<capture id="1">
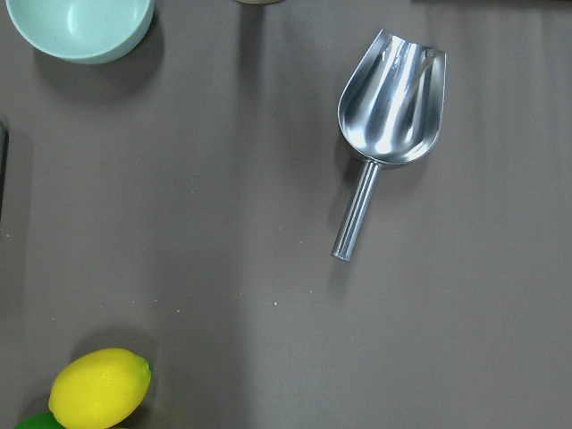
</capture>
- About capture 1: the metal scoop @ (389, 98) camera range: 16.0 inches.
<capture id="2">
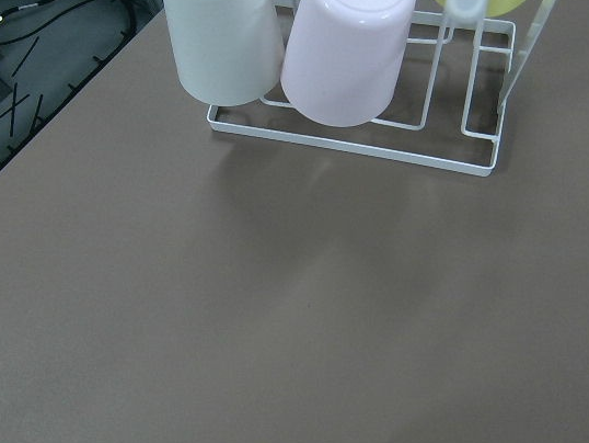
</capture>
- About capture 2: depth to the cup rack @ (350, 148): 15.9 inches.
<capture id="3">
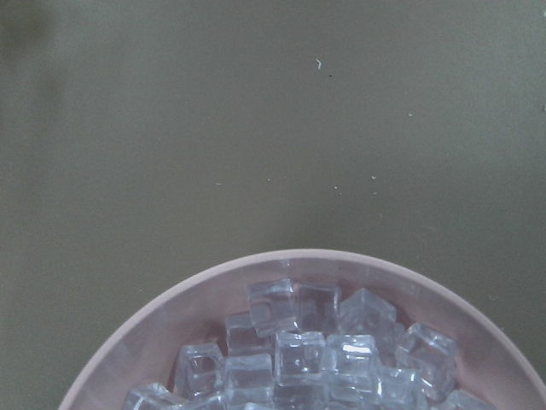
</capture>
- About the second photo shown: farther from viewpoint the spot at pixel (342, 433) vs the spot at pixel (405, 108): The spot at pixel (405, 108).
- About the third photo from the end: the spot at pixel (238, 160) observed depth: 16.7 inches.
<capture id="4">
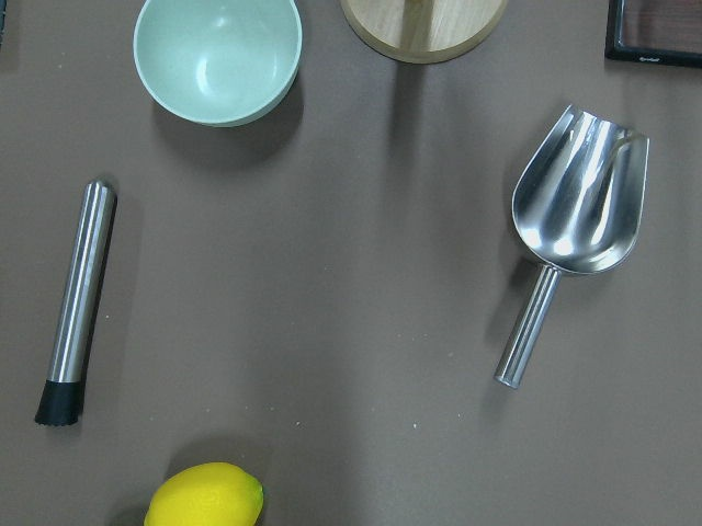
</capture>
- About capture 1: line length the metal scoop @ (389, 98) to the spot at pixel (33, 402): 18.2 inches.
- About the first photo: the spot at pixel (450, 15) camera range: 17.1 inches.
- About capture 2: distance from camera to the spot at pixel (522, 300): 14.1 inches.
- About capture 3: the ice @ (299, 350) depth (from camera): 7.4 inches.
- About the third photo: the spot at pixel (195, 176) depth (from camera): 10.1 inches.
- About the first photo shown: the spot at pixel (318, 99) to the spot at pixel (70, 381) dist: 13.8 inches.
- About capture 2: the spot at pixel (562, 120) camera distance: 15.5 inches.
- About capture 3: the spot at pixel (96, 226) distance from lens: 9.9 inches.
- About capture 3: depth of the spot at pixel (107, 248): 9.8 inches.
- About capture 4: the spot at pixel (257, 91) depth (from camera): 17.5 inches.
